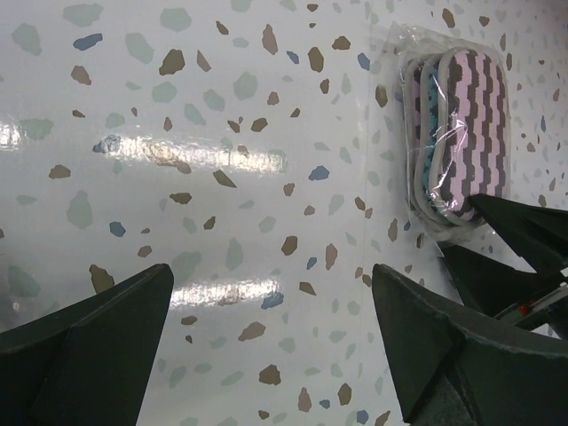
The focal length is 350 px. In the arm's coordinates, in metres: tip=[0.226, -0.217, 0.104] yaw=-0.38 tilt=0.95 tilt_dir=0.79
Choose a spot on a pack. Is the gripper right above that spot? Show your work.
Pack: pixel (461, 142)
Going straight down, the gripper lands at: (207, 253)
Offset right in the picture ≈ 0.188 m
Offset up in the picture ≈ 0.085 m
Picture right, in the arm's axes = (cos(yaw), sin(yaw)) = (cos(-0.38), sin(-0.38)) = (0.929, -0.371)
Picture up, in the arm's axes = (-sin(yaw), cos(yaw)) = (0.371, 0.929)
Move = offset right · picture right + offset up · picture up = 0.188 · (0.929, -0.371) + 0.085 · (0.371, 0.929) = (0.206, 0.009) m
New position = tip + move = (0.226, -0.217) + (0.206, 0.009) = (0.432, -0.208) m
Distance to move = √(0.206² + 0.009²) = 0.206 m
Lined up (within 0.02 m)? 0.206 ≥ 0.02, so no
